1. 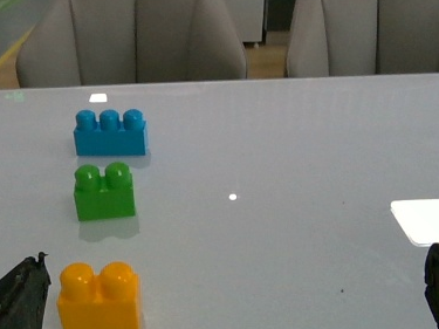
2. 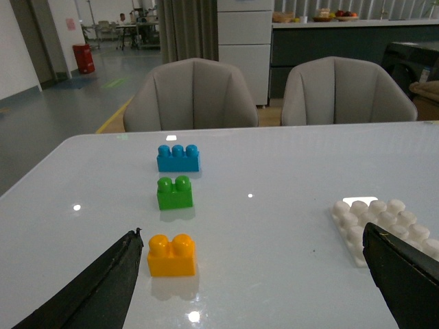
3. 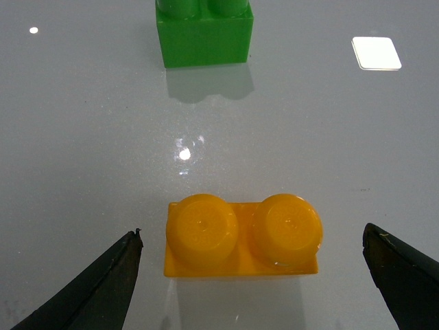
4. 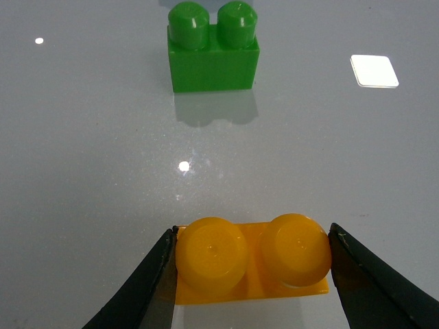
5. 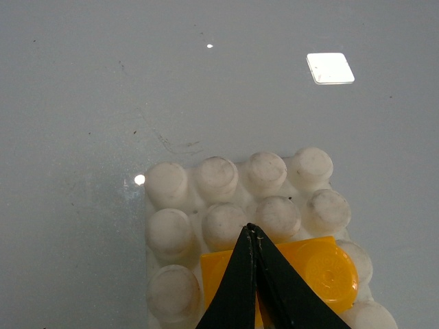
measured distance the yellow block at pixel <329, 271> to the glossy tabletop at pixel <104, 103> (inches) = 8.2
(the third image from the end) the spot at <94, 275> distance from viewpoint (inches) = 3.0
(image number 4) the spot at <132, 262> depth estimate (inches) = 6.3
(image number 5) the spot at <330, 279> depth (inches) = 3.8
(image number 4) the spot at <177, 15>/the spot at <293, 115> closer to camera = spot at <177, 15>
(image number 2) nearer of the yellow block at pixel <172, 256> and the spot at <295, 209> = yellow block at pixel <172, 256>
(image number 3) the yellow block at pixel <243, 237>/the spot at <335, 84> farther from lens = spot at <335, 84>
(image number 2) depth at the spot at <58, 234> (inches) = 18.7
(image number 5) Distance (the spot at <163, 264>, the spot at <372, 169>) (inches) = 6.5
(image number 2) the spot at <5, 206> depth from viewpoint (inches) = 21.8
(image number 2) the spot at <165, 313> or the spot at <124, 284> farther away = spot at <165, 313>
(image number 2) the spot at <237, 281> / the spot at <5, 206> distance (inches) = 19.8
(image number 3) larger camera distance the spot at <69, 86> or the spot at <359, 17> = spot at <359, 17>
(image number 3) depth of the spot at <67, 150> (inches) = 7.0
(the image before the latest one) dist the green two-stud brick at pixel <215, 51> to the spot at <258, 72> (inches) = 2.5
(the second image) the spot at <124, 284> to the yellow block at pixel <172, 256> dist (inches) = 11.7
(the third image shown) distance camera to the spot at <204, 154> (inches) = 7.1
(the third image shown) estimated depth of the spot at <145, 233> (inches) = 6.2
